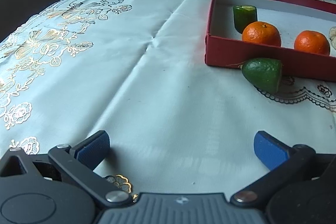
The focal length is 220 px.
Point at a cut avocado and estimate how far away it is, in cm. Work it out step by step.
Location: (263, 73)
Endpoints: (259, 88), (263, 57)
Span in pixels = sqrt((263 - 259)^2 + (88 - 57)^2) = 31 px
Physical span: about 2.8 cm
Distance = focal length * physical span / span in pixels = 220 * 2.8 / 31 = 19.9 cm
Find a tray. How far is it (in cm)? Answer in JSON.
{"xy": [305, 67], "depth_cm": 19.6}
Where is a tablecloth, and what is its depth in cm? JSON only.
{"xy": [129, 85], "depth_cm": 20.0}
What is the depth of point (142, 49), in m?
0.25
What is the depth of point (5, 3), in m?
0.53
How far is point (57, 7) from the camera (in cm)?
37.8
